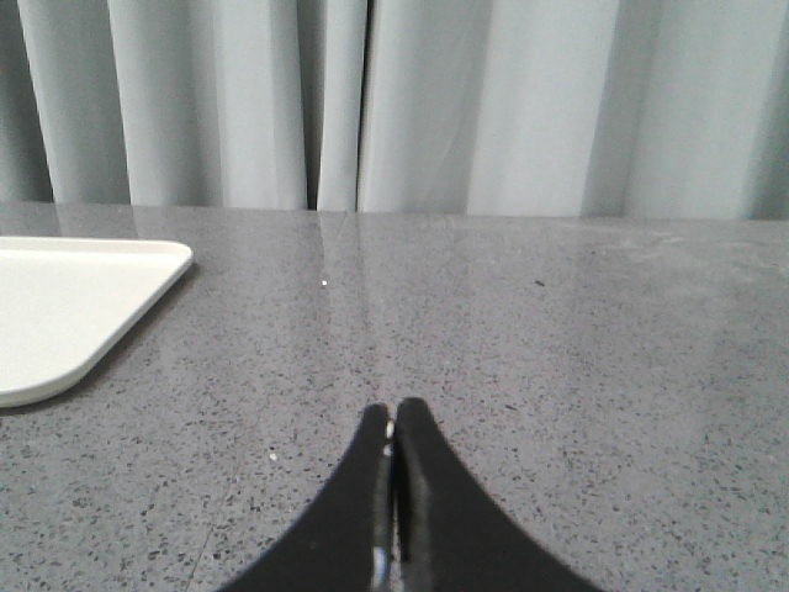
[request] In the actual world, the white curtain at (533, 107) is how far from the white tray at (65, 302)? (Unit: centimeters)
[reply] 45.2 centimetres.
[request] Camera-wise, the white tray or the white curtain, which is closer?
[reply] The white tray.
